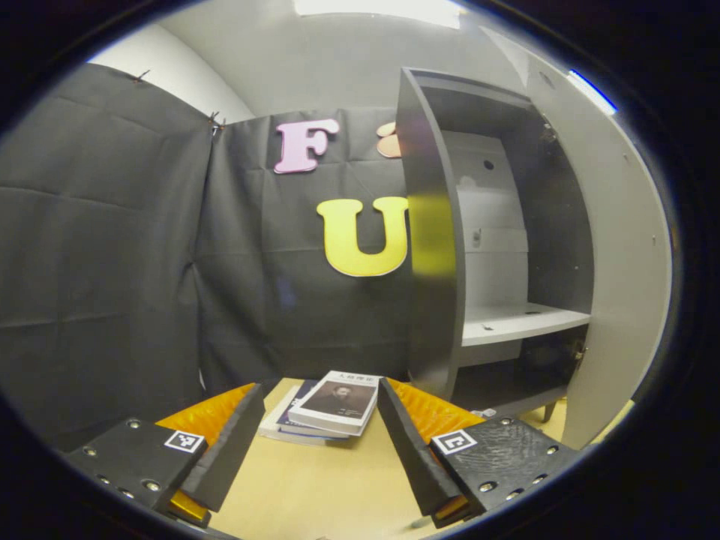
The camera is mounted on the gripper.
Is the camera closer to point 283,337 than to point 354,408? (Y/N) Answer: N
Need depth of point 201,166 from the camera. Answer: 31.9 in
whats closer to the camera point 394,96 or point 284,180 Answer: point 284,180
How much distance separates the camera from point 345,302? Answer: 33.0 in
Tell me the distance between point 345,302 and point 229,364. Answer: 23.1 in
